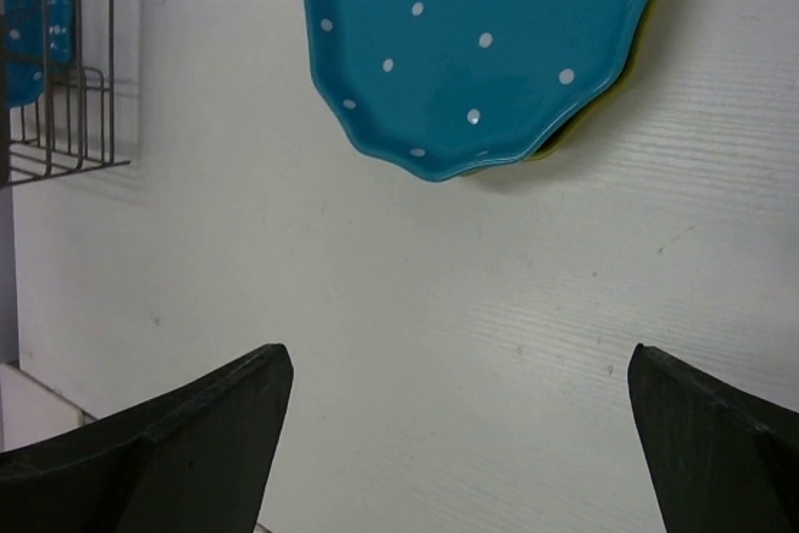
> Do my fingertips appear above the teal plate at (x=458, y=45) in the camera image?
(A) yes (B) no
B
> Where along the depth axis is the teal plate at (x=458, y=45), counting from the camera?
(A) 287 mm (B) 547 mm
A
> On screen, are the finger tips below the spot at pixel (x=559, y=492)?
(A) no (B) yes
A
